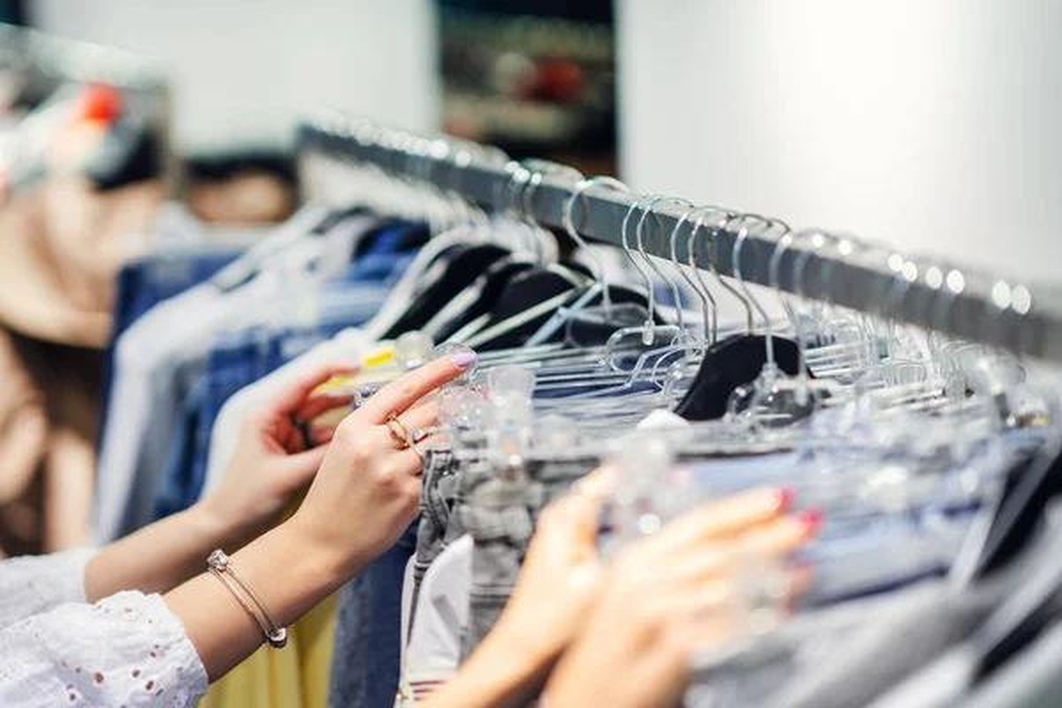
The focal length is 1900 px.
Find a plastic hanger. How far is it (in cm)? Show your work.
Pixel: (733, 356)
Endpoints: (715, 418), (763, 220)
Span in pixels = sqrt((763 - 715)^2 + (418 - 220)^2) = 204 px
Real span ≈ 19.0 cm
Depth = focal length * real span / span in pixels = 1900 * 19.0 / 204 = 177.0 cm
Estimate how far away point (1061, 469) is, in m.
1.469
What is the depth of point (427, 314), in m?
2.377
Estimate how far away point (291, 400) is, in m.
2.161
